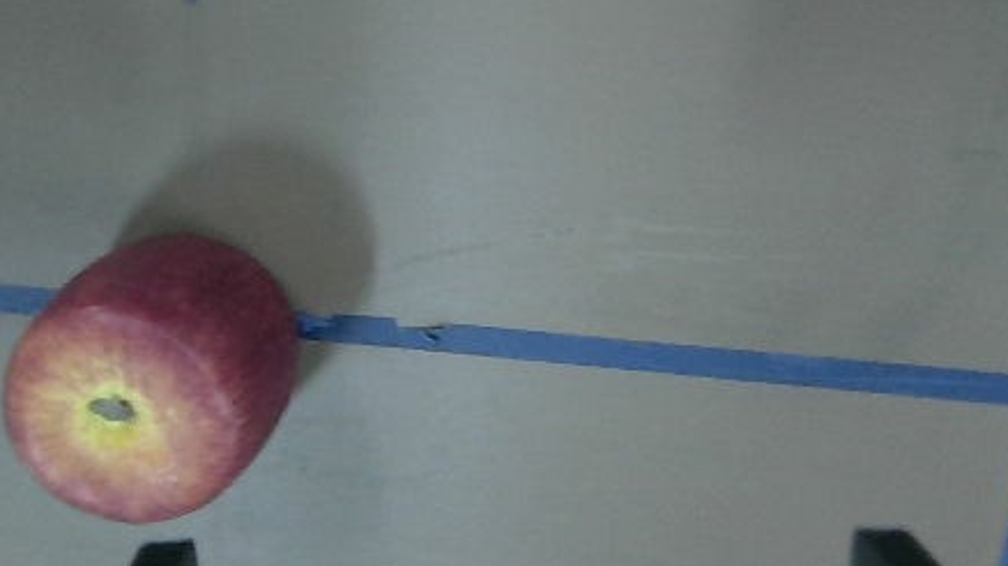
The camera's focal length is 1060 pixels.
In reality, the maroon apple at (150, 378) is 8 centimeters wide.
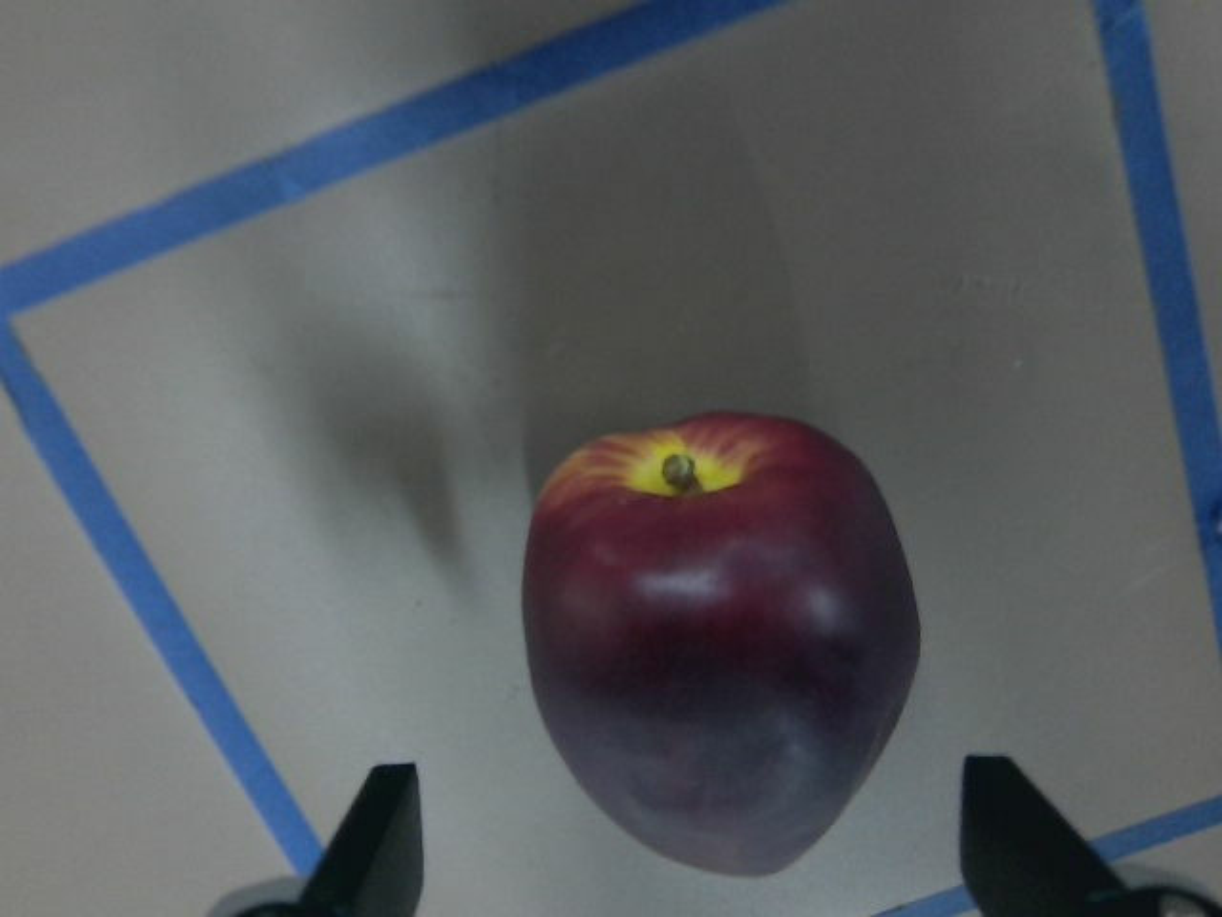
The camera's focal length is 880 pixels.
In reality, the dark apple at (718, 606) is 8 centimeters wide.
